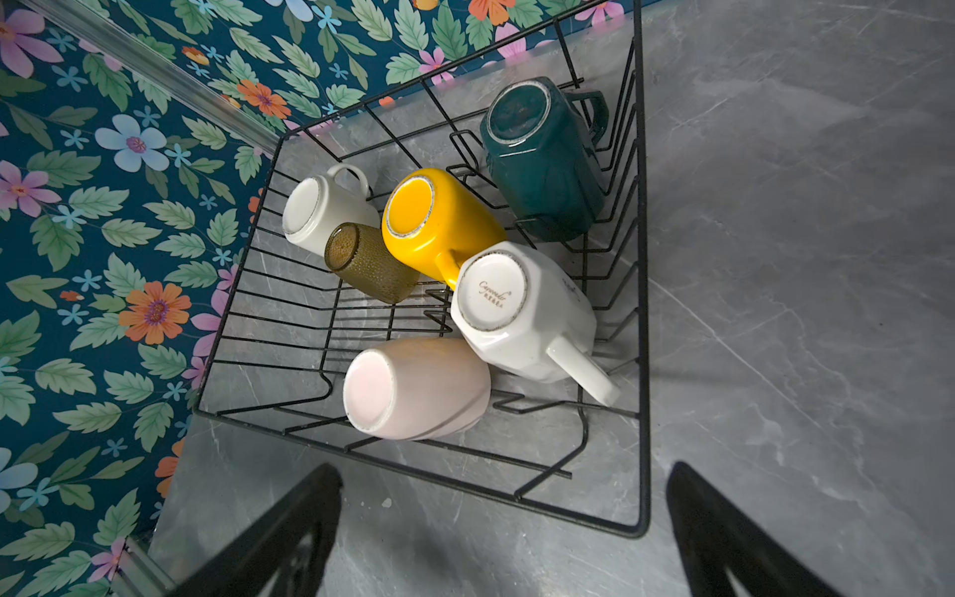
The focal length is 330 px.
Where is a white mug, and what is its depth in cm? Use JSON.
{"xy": [323, 204], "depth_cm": 37.8}
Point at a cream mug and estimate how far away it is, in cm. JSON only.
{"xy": [416, 390], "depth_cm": 23.6}
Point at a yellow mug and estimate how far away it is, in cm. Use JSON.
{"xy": [439, 227], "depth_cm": 25.6}
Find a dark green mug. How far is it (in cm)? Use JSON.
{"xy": [538, 138], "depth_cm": 21.5}
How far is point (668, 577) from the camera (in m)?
0.232
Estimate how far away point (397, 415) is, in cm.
22.7
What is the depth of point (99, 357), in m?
0.540
